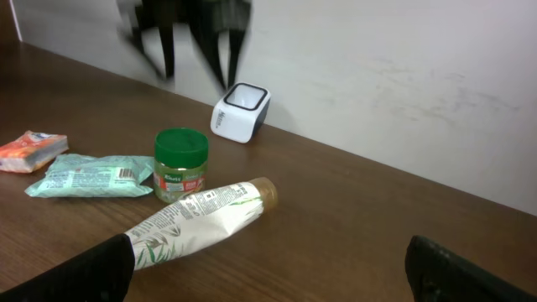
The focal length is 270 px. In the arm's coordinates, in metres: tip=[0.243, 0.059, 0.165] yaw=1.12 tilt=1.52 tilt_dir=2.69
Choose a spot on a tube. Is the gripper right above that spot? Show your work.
Tube: at (207, 215)
Going straight down, the gripper lands: below the picture
Gap right in the picture ≈ -0.039 m
Gap up in the picture ≈ 0.166 m
Picture right, in the arm's axes = (cos(yaw), sin(yaw)) = (cos(1.12), sin(1.12)) = (0.436, 0.900)
Picture up, in the arm's axes = (-sin(yaw), cos(yaw)) = (-0.900, 0.436)
Move = gap right × picture right + gap up × picture up = -0.039 × (0.436, 0.900) + 0.166 × (-0.900, 0.436) = (-0.166, 0.037) m
Target = tip + move = (0.243, 0.059) + (-0.166, 0.037) = (0.077, 0.096) m
Distance to move = √((-0.166)² + 0.037²) = 0.170 m
Lined up (within 0.02 m)? 0.170 ≥ 0.02, so no
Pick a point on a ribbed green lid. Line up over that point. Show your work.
Ribbed green lid: at (181, 143)
Going straight down, the gripper lands: below the picture
Gap right in the picture ≈ -0.090 m
Gap up in the picture ≈ 0.231 m
Picture right, in the arm's axes = (cos(yaw), sin(yaw)) = (cos(1.12), sin(1.12)) = (0.436, 0.900)
Picture up, in the arm's axes = (-sin(yaw), cos(yaw)) = (-0.900, 0.436)
Move = gap right × picture right + gap up × picture up = -0.090 × (0.436, 0.900) + 0.231 × (-0.900, 0.436) = (-0.247, 0.020) m
Target = tip + move = (0.243, 0.059) + (-0.247, 0.020) = (-0.004, 0.079) m
Distance to move = √((-0.247)² + 0.020²) = 0.248 m
Lined up before moving (within 0.02 m)? 0.248 ≥ 0.02, so no
